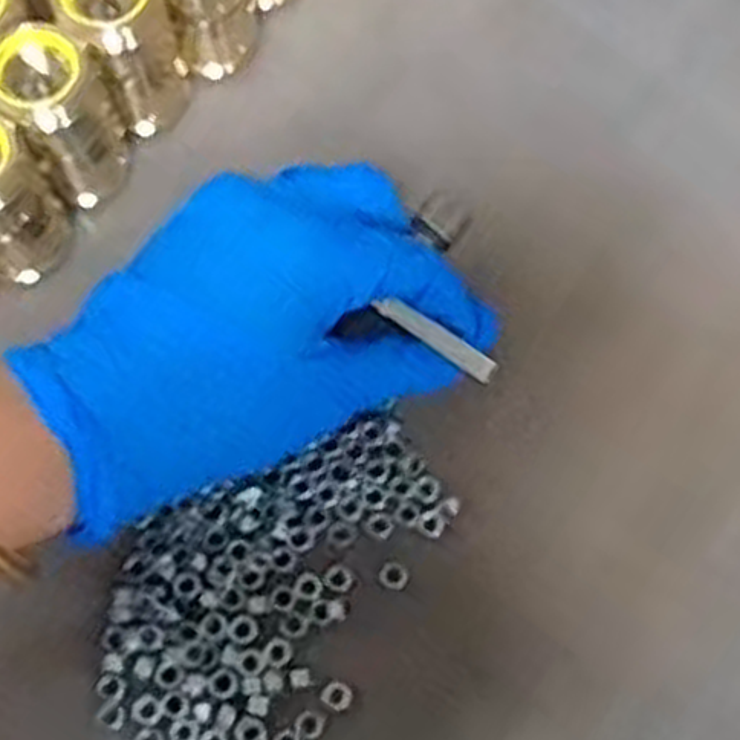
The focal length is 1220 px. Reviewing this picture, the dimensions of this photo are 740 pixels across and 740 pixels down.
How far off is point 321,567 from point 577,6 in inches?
8.62

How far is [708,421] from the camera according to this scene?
0.386m

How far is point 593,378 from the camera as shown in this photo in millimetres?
386

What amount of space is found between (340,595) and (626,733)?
9.5cm

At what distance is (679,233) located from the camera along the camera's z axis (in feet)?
1.326

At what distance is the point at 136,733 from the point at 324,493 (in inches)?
3.36

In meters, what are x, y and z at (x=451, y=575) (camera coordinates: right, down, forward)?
(0.025, 0.061, 0.365)

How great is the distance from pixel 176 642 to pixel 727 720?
0.539 ft

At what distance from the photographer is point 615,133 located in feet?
1.359

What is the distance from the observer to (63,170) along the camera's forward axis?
0.388m

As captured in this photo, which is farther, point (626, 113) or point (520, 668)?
point (626, 113)

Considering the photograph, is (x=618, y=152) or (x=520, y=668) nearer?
(x=520, y=668)

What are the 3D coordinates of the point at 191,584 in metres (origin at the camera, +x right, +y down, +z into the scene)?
(-0.051, 0.063, 0.364)

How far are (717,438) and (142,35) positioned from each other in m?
0.220

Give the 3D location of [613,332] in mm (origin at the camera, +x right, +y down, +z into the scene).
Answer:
(79, -12, 392)

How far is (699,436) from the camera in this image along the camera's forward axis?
0.384m

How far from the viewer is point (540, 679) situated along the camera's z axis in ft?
1.194

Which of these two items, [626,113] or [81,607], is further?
[626,113]

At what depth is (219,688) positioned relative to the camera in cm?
35.4

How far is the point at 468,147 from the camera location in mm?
407
